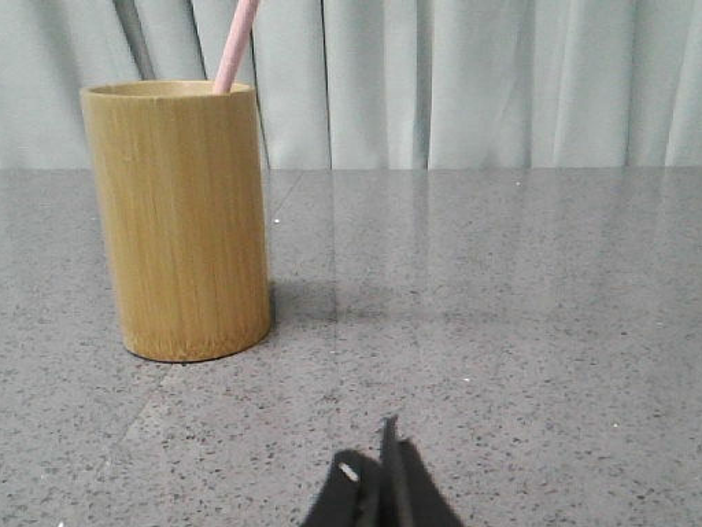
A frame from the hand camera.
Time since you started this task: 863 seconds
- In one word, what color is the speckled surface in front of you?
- Gray
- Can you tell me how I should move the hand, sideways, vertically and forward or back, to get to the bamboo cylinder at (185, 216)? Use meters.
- Left 0.088 m, then up 0.003 m, then forward 0.213 m.
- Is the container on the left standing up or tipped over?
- Standing upright
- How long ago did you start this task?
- 863 seconds ago
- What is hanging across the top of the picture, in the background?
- It is a pale, pleated curtain.
